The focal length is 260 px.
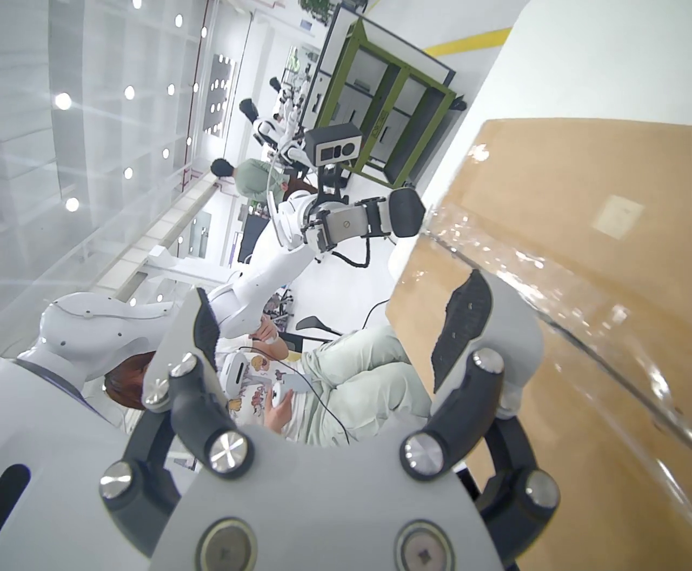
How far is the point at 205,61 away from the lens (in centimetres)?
509.6

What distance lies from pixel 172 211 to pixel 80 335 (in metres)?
6.259

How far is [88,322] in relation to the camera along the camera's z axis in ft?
1.201

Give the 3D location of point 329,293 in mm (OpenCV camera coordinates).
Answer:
(-58, 206, 2850)

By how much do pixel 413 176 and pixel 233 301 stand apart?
5.208ft

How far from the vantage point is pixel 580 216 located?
0.455 feet

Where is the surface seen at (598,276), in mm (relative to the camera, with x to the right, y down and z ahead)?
(142, 1, 126)

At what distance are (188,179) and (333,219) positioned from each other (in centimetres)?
694.5

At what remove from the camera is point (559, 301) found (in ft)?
0.470

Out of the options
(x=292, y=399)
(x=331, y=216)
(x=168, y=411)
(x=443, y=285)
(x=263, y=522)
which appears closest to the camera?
(x=263, y=522)

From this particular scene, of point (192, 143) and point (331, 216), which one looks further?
point (192, 143)

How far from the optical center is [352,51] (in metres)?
1.249

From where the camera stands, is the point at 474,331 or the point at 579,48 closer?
the point at 474,331

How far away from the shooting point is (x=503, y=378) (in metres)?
0.067

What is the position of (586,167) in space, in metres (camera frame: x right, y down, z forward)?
(0.151, -0.064, 0.139)

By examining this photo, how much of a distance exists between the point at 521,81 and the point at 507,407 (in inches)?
20.67

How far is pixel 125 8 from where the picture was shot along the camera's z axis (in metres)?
3.346

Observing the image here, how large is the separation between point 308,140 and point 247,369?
97.6 cm

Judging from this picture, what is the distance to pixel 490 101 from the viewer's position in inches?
17.23

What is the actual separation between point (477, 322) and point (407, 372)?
0.789 meters

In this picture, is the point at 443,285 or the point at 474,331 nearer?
the point at 474,331

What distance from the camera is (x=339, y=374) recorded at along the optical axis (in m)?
0.932

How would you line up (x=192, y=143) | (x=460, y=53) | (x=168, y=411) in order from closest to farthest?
(x=168, y=411) < (x=460, y=53) < (x=192, y=143)
